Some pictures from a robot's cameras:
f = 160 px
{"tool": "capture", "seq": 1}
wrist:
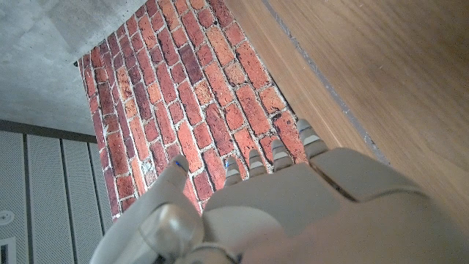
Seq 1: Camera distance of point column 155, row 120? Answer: 68.3 cm
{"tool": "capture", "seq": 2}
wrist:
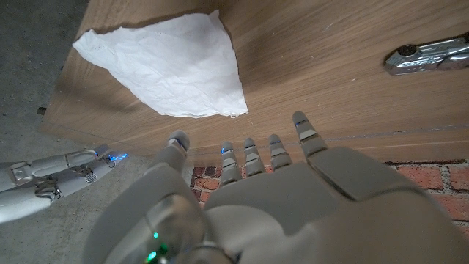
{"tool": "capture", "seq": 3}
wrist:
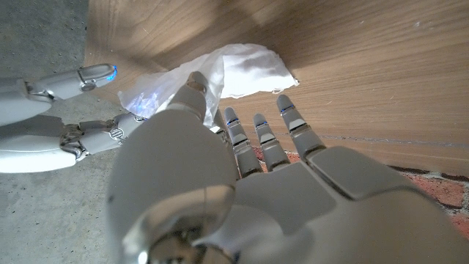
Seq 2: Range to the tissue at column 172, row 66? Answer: 21.9 cm
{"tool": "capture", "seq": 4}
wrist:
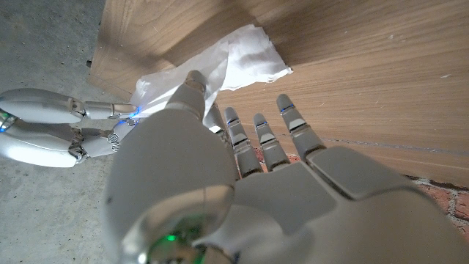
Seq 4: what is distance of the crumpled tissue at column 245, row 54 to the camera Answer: 17.4 cm
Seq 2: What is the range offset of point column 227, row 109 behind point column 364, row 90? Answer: 8.0 cm
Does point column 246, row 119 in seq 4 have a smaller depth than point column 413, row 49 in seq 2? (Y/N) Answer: N
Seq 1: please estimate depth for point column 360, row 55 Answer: 16.3 cm
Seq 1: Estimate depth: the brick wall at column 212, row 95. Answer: 61.5 cm
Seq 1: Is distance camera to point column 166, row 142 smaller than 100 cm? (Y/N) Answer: Y
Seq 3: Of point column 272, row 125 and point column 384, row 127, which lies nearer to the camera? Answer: point column 384, row 127
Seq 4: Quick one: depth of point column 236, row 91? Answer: 31.5 cm
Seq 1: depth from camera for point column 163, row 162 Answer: 63.8 cm
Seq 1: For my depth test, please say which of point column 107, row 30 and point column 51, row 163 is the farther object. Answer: point column 51, row 163
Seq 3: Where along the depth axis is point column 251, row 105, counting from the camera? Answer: 33.8 cm
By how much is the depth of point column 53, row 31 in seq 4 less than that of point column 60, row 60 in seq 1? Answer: 26.6 cm
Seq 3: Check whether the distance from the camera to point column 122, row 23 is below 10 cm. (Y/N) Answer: N
